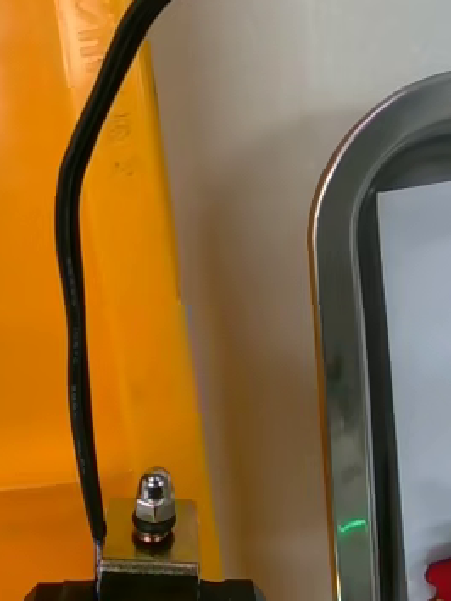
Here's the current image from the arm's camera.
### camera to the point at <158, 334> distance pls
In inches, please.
5.4 inches.

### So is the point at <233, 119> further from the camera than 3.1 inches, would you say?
Yes.

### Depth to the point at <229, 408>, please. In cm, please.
21.3 centimeters.

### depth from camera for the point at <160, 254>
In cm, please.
13.3 centimeters.

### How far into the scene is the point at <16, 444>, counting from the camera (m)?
0.210 meters.

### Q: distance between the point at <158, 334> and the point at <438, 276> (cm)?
10.3 centimeters.

